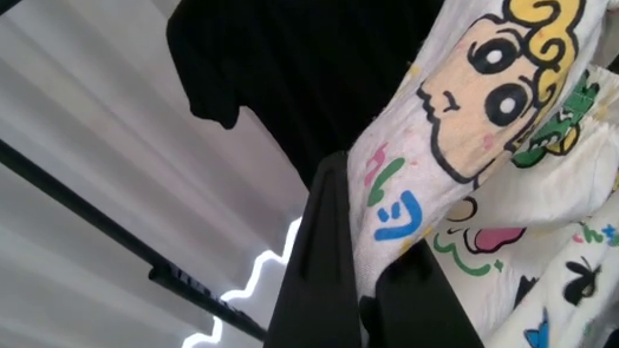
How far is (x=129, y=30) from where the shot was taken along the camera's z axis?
2.926 ft

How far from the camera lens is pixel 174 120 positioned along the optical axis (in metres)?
1.032

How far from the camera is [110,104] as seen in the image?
919 millimetres

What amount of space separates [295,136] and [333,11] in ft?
0.878

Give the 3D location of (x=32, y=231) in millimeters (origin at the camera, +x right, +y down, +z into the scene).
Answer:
(-644, 135, 894)

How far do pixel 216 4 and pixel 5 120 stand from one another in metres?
0.551

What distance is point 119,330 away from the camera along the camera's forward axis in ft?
3.748

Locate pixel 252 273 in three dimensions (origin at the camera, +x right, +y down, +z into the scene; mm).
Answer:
(-211, 369, 1426)

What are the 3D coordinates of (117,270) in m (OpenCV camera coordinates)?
(-0.532, 0.269, 1.066)

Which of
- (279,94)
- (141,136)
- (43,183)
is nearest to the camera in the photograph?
(43,183)

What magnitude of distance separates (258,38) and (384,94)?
0.786 ft

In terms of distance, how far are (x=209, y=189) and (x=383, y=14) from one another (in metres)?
0.780

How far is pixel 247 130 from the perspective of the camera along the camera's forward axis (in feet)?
3.918

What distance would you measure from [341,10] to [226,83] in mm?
249

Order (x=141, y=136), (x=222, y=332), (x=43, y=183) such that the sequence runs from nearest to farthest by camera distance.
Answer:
(x=43, y=183) → (x=141, y=136) → (x=222, y=332)

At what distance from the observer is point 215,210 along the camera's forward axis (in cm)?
122.4

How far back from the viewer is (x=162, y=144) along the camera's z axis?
3.400ft

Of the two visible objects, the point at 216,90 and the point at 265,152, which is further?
the point at 265,152

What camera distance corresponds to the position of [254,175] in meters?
1.278

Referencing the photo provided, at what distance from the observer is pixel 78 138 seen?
89.8cm

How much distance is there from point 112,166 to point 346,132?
0.612 m

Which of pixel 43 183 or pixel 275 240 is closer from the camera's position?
pixel 43 183

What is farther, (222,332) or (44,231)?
(222,332)
